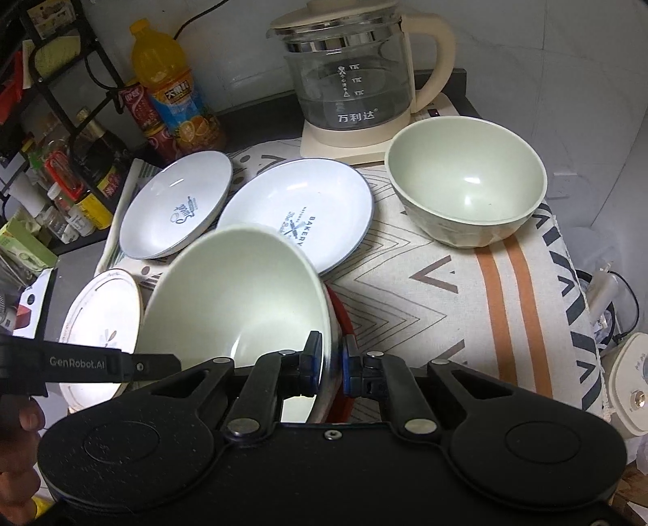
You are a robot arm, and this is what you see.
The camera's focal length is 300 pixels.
[request] Tell me how far into the scene point (300, 73) sits, measured from the camera.
A: 0.287 m B: 0.460 m
[reply] A: 0.287 m
[request] Quick one: point (425, 247) nearer the lens than the pale green bowl seen at (239, 300)?
A: No B: Yes
[reply] A: No
[request] What's the depth of the white flower plate seen at (101, 319) in this frame?
A: 0.230 m B: 0.324 m C: 0.643 m D: 0.456 m
[reply] B: 0.324 m
[request] The patterned cloth seen at (446, 292) to the pale green bowl seen at (239, 300), how far?
A: 0.107 m B: 0.172 m
[reply] B: 0.172 m
[request] Of the two, point (459, 224) and point (379, 45), which is closest to the camera?
A: point (379, 45) B: point (459, 224)
[reply] B: point (459, 224)
[request] Please identify which of point (354, 26) and point (366, 83) is nearest the camera.
A: point (366, 83) B: point (354, 26)
[reply] B: point (354, 26)
[request] How far is the patterned cloth seen at (446, 292) from where the picture was taken?
A: 0.252 m B: 0.053 m C: 0.116 m D: 0.552 m
[reply] A: 0.252 m
[request] Is point (535, 354) out past 0.5 m from the camera?
A: Yes B: No
[reply] B: No
